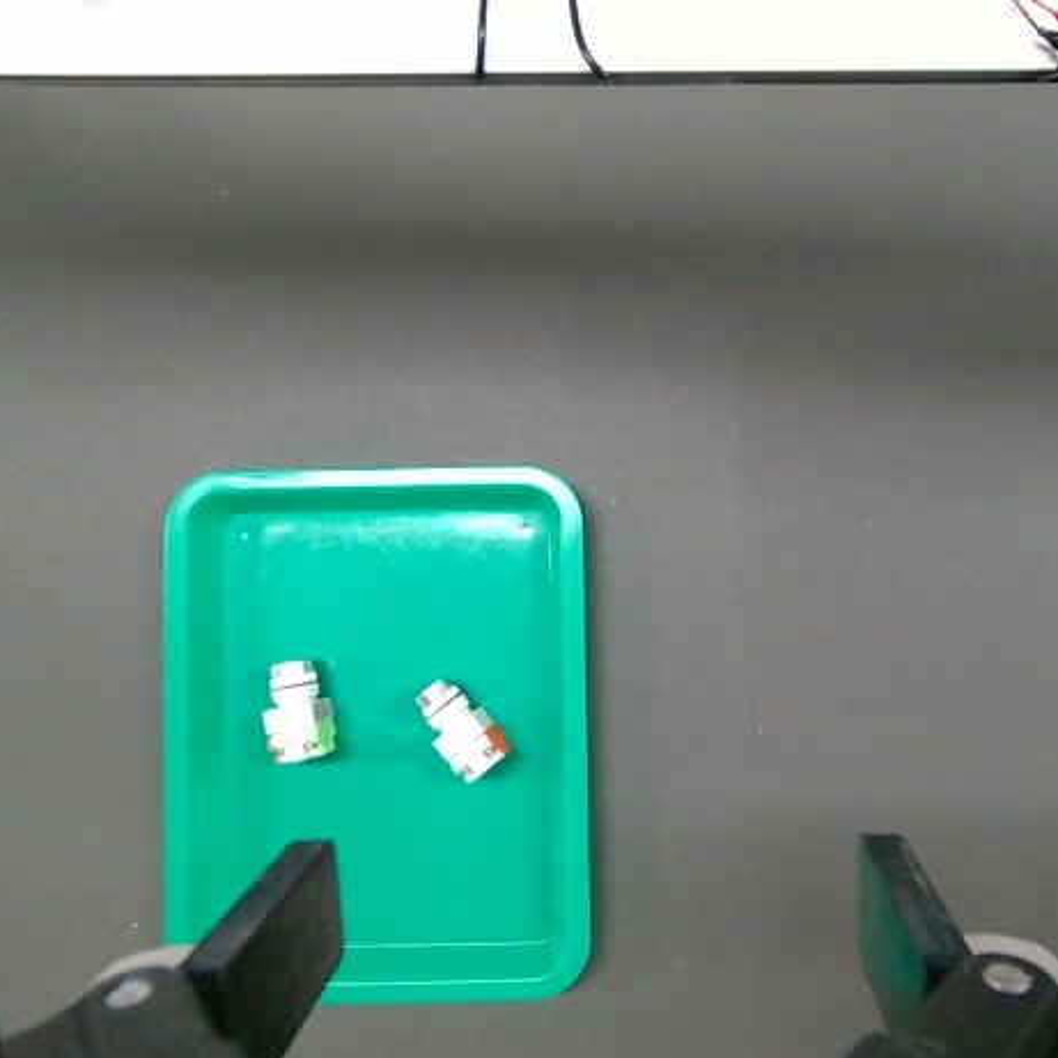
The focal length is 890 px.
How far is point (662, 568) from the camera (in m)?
0.586
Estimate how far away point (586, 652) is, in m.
0.558
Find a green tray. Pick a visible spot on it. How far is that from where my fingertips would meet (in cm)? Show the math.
Where the fingertips would meet: at (603, 896), depth ≈ 16.4 cm
Green tray: at (405, 579), depth ≈ 58.4 cm
Ahead = object depth − fingertip depth = 58.4 − 16.4 = 42.0 cm
Right of the fingertips ≈ -15.6 cm
Down from the fingertips ≈ -5.0 cm
Distance = √(ahead² + right² + down²) = √(42.0² + (-15.6)² + (-5.0)²) = 45.1 cm
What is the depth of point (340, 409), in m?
0.590
